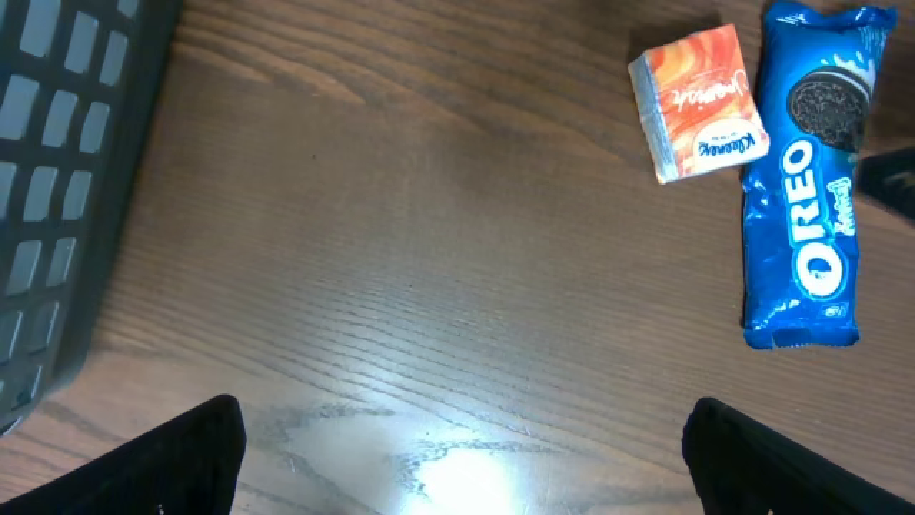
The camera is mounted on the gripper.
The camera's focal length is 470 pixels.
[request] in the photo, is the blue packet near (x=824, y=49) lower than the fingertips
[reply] No.
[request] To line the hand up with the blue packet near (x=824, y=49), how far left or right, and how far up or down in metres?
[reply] Right by 0.193m and up by 0.065m.
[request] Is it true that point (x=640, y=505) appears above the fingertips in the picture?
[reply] No.
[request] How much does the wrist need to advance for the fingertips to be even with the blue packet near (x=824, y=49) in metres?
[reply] Around 0.198m.
